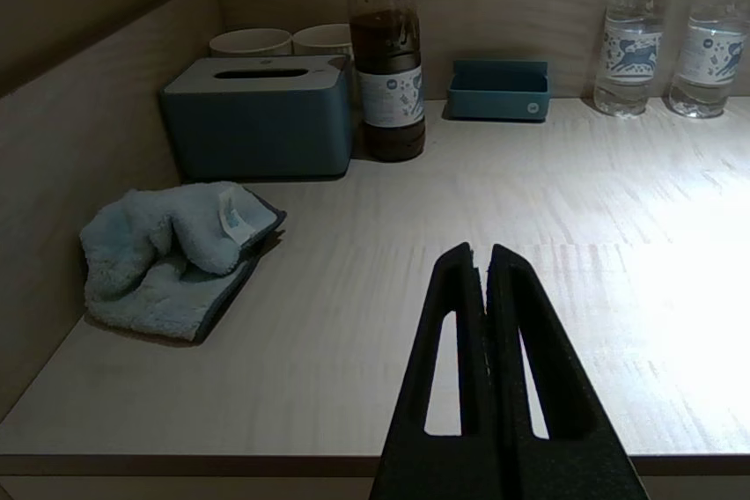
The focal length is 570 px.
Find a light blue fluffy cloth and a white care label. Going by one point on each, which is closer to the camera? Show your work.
Light blue fluffy cloth: at (171, 264), depth ≈ 41.7 cm
White care label: at (628, 53), depth ≈ 61.8 cm
Compare the depths: 41.7 < 61.8
Answer: light blue fluffy cloth
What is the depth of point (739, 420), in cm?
32.0
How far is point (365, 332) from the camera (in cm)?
38.4
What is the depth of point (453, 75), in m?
0.671
